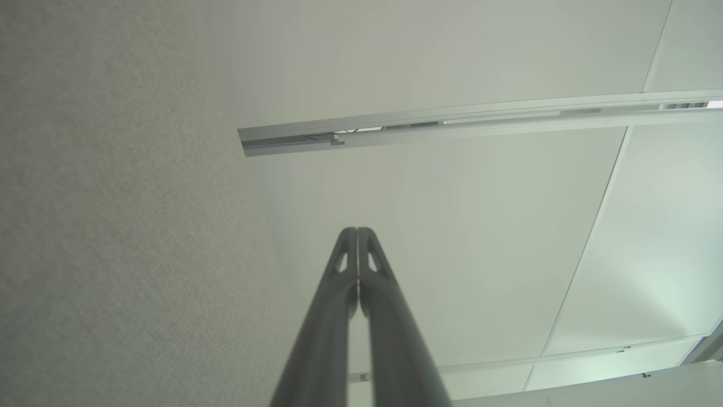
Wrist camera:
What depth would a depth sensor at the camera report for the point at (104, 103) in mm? 147 mm
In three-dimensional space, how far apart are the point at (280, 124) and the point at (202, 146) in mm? 435 mm
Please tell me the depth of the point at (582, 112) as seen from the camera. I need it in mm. 688 mm
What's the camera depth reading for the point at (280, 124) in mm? 647 mm
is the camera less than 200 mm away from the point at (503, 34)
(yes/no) no
